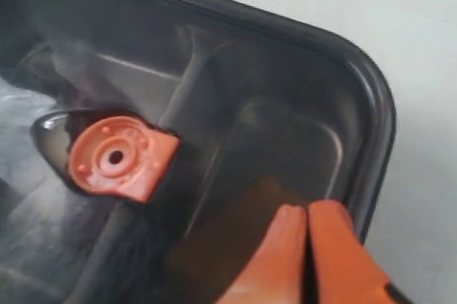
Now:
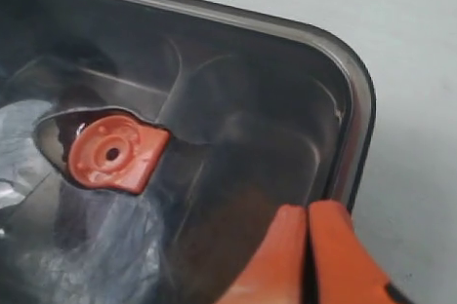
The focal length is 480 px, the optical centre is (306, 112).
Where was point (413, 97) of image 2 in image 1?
[442, 79]
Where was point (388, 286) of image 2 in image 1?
on the gripper
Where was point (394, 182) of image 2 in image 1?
[423, 169]
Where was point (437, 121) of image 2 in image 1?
out of view
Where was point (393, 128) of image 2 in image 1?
[420, 111]
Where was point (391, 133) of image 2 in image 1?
[418, 117]
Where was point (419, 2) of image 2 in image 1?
out of view
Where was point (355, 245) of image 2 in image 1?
on the gripper
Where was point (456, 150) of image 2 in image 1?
out of view
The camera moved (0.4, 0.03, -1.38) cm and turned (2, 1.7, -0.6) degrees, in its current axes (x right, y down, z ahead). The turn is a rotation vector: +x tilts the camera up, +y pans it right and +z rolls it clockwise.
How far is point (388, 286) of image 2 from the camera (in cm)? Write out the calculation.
Match in image 1: it moves with the camera, so can't triangulate
Depth ≈ 7.9 cm
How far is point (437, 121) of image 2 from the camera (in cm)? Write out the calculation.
Match in image 1: out of view, so can't triangulate
Depth ≈ 27.5 cm
